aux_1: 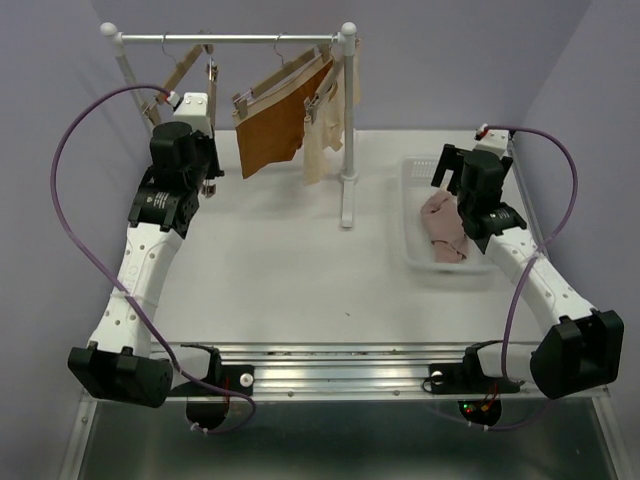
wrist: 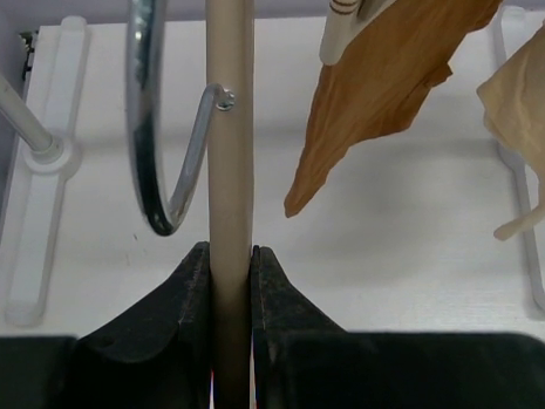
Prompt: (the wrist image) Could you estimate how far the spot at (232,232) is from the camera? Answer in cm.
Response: I'd estimate 12.2 cm.

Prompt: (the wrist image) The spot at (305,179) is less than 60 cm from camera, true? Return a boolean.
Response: true

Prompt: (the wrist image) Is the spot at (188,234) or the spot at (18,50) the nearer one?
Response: Going with the spot at (188,234).

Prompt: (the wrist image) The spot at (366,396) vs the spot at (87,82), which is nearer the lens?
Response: The closer one is the spot at (366,396).

